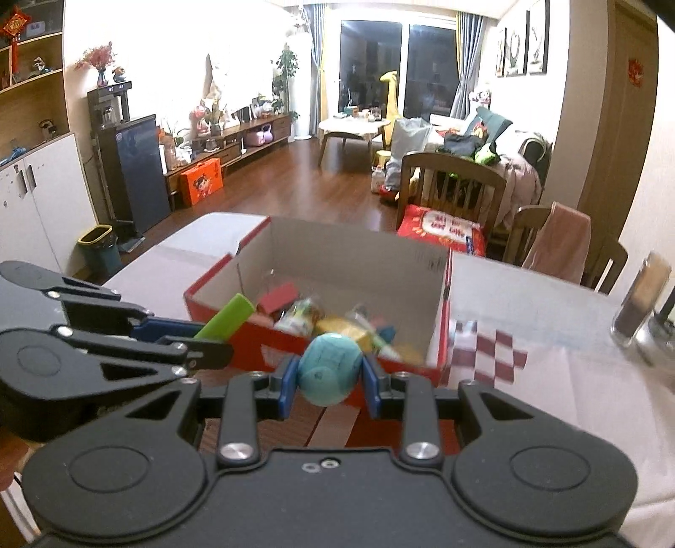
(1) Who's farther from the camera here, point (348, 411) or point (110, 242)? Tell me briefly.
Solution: Point (110, 242) is the more distant one.
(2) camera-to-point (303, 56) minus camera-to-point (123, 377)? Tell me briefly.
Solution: Point (303, 56) is farther by 3543 millimetres.
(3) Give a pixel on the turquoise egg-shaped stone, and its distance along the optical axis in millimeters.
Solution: (331, 369), 129 millimetres
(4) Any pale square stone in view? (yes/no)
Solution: No
